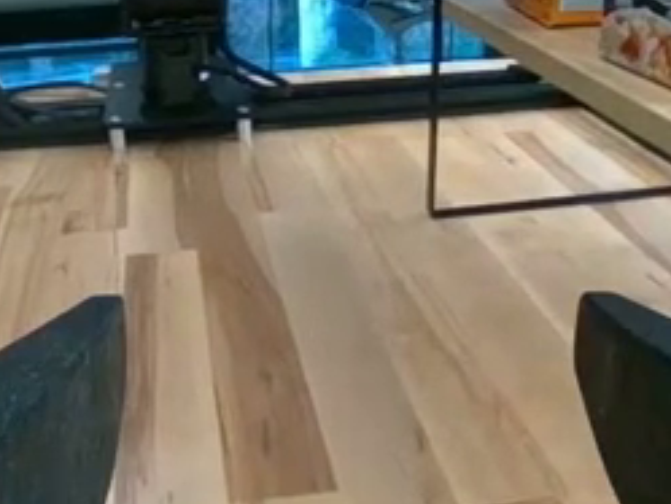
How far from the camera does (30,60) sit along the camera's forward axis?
106.2cm

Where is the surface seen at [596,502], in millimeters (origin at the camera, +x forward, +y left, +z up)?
(351, -100, -96)

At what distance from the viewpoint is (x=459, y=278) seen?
516 mm

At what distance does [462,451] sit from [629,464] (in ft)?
0.945

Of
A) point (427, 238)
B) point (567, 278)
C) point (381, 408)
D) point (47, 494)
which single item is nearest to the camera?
point (47, 494)

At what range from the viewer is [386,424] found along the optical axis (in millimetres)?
394

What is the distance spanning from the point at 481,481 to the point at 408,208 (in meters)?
0.272

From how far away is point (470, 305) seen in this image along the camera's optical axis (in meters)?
0.487

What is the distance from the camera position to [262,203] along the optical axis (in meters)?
0.615

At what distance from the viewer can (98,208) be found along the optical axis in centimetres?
60.5

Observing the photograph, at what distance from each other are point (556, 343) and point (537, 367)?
0.086 ft

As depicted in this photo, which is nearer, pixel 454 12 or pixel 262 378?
pixel 262 378

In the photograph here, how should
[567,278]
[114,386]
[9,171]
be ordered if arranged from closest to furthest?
[114,386] → [567,278] → [9,171]

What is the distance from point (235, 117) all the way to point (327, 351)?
345mm

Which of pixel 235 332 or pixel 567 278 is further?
pixel 567 278

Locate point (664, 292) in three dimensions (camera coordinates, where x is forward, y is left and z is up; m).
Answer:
(0.500, -0.181, -0.021)

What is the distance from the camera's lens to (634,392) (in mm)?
94

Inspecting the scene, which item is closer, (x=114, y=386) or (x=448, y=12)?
(x=114, y=386)

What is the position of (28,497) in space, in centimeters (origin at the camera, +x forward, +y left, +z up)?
(7.7, 2.7, -2.1)

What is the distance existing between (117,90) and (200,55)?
3.61 inches

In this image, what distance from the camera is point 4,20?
102.7 centimetres

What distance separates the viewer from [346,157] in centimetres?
69.9

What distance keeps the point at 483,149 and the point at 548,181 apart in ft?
0.253
